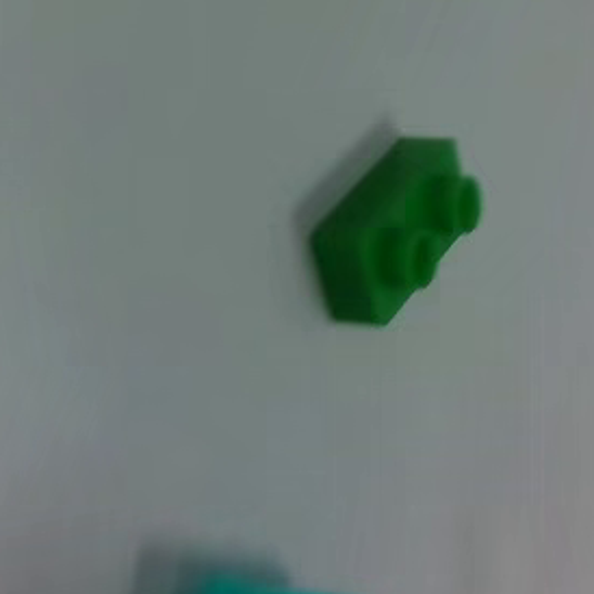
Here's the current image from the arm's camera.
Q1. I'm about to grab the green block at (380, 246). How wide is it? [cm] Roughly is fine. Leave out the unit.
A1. 2

